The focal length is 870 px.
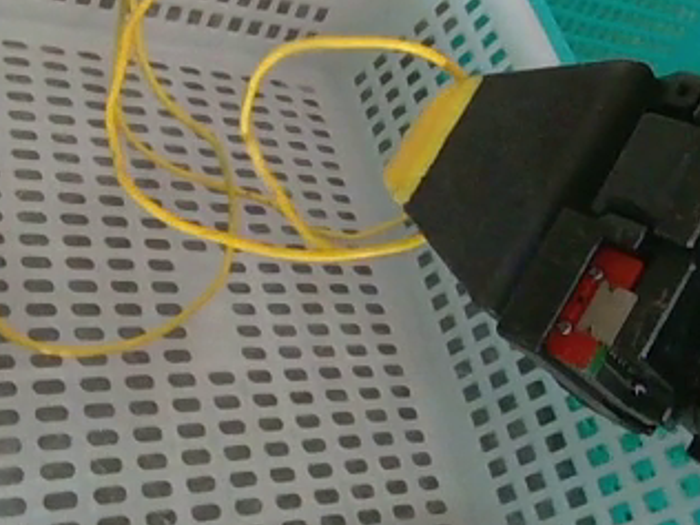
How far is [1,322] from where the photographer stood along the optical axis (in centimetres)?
28.6

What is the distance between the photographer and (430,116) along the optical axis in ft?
0.636

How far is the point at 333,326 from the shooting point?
362 mm

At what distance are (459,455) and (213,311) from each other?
11.5cm

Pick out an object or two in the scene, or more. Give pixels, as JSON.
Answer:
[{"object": "yellow cable", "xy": [76, 348]}]

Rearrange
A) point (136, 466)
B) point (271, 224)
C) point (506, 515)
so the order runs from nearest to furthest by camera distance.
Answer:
point (136, 466) → point (506, 515) → point (271, 224)

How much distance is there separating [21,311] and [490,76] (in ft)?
0.619

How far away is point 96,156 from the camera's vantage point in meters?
0.344

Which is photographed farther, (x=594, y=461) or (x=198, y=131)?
(x=198, y=131)

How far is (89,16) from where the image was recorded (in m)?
0.371

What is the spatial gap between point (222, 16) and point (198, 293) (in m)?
0.143

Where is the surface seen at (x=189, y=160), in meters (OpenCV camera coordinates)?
(-0.068, -0.044, 0.367)

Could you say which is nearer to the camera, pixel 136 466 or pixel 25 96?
pixel 136 466

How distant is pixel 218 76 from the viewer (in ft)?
1.340

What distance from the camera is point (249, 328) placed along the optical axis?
342mm

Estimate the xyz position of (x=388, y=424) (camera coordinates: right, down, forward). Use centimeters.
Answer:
(1.5, 6.4, 35.1)

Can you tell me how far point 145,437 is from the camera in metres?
0.299

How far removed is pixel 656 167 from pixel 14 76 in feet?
0.924
